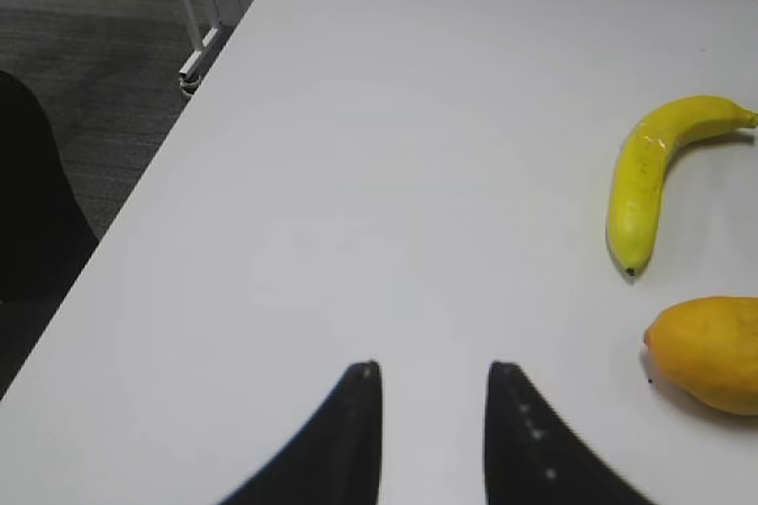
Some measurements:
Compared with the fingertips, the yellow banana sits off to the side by 14.0 cm right.
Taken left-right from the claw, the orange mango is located 14.7 cm right.
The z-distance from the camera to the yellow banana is 39.9 cm.
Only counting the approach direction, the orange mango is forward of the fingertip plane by 15.9 cm.
